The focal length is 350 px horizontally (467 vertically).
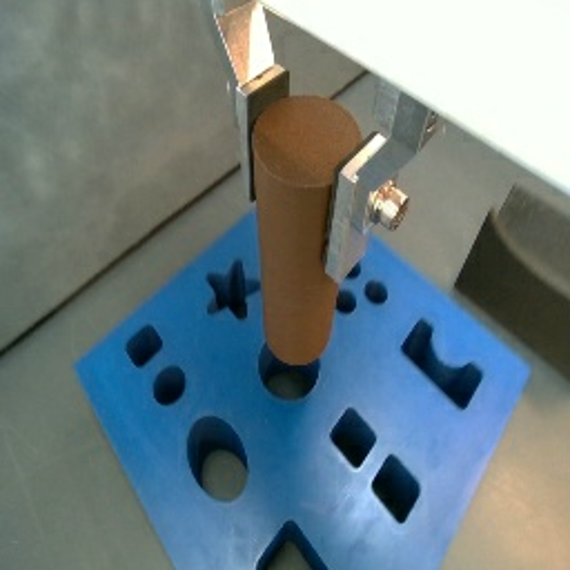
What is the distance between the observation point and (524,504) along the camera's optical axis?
9.69 inches

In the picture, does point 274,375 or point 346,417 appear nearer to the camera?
point 346,417

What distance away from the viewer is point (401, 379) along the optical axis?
23.7 cm

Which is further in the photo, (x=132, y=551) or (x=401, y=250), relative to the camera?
(x=401, y=250)

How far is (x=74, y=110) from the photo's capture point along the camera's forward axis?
328mm

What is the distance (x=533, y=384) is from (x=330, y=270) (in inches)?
9.98

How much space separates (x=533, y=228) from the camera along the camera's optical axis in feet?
1.14

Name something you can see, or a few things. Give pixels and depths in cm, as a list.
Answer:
- peg [303, 234]: 13.3 cm

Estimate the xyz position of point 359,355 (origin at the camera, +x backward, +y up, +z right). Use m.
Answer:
(-0.247, -0.036, 0.057)

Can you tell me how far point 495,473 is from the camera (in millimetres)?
256

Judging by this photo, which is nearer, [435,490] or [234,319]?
[435,490]

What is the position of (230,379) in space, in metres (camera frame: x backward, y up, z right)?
(-0.239, -0.047, -0.033)

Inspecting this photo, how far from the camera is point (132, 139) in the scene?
1.165 ft

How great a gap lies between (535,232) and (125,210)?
413 mm

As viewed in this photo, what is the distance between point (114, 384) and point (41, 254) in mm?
149

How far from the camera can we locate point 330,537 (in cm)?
19.3

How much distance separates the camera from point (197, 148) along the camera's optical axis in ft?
1.28

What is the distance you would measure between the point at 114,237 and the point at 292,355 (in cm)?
24.2
